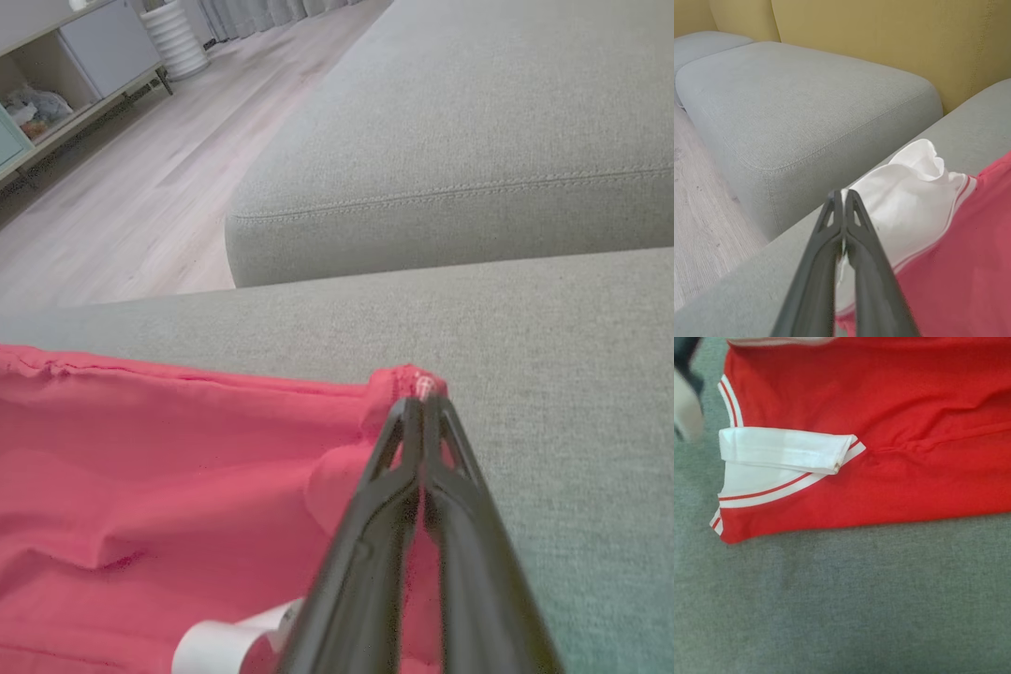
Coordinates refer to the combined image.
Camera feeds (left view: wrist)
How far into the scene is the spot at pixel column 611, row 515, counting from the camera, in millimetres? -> 134 mm.
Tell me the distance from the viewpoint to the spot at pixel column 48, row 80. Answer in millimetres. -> 2510 mm.
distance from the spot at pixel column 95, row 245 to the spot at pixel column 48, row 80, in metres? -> 1.453 m.
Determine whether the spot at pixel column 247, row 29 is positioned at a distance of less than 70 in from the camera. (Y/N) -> N.
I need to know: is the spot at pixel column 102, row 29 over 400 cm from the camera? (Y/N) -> N.
